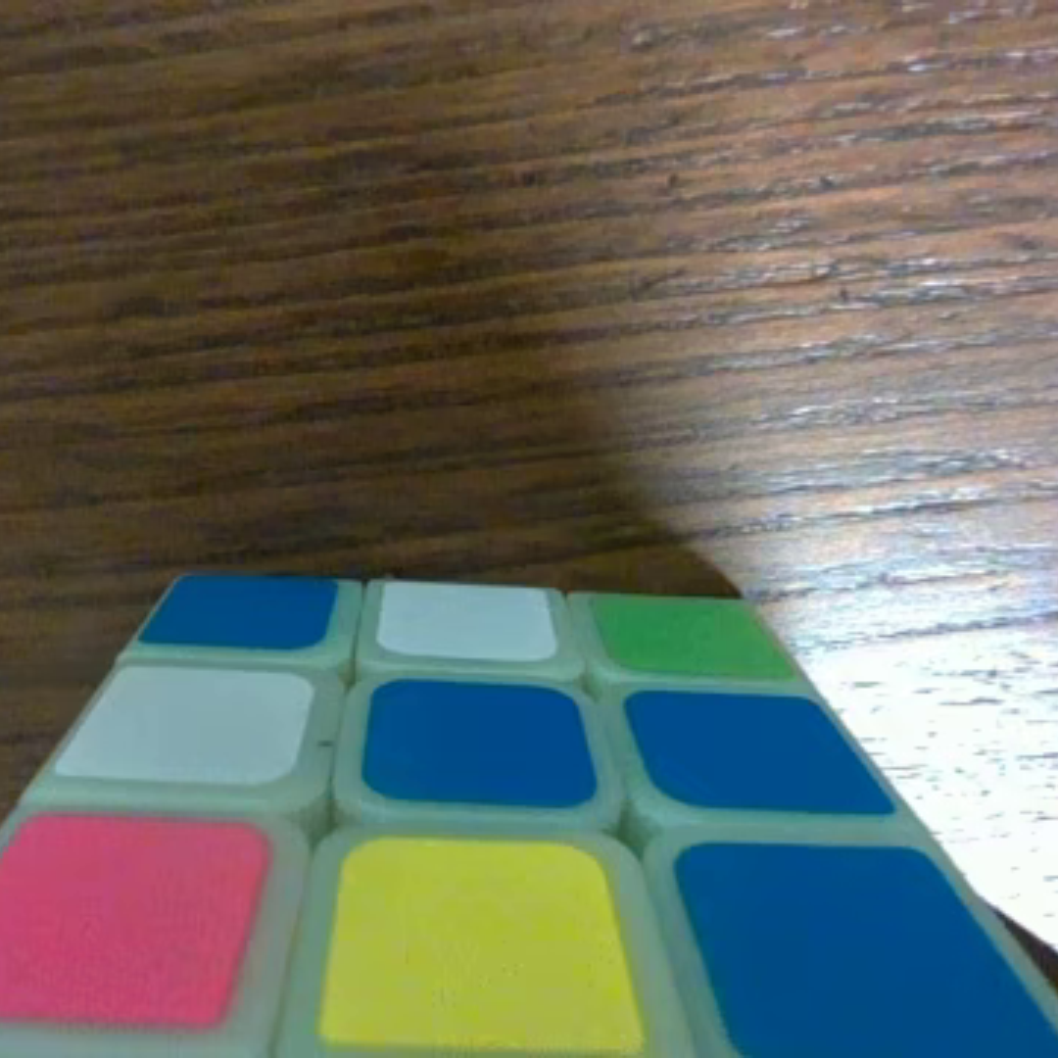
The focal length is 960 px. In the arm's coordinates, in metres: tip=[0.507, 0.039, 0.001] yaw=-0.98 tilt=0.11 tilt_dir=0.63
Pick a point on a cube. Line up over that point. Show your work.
Cube: at (474, 938)
Going straight down, the gripper lands at: (422, 826)
Offset right in the image ≈ 0.003 m
Offset up in the image ≈ 0.027 m (measured in the arm's xy plane; from this camera angle, the point appears below the landing spot)
Image right, in the arm's axes = (cos(yaw), sin(yaw)) = (cos(-0.98), sin(-0.98)) = (0.557, -0.830)
Image up, in the arm's axes = (-sin(yaw), cos(yaw)) = (0.830, 0.557)
Move = offset right * image right + offset up * image up = 0.003 * (0.557, -0.830) + 0.027 * (0.830, 0.557) = (0.024, 0.013) m
New position = tip + move = (0.507, 0.039) + (0.024, 0.013) = (0.531, 0.052) m
Distance to move = sqrt(0.024^2 + 0.013^2) = 0.027 m
Lined up before moving (within 0.02 m)? 0.027 >= 0.02, so no
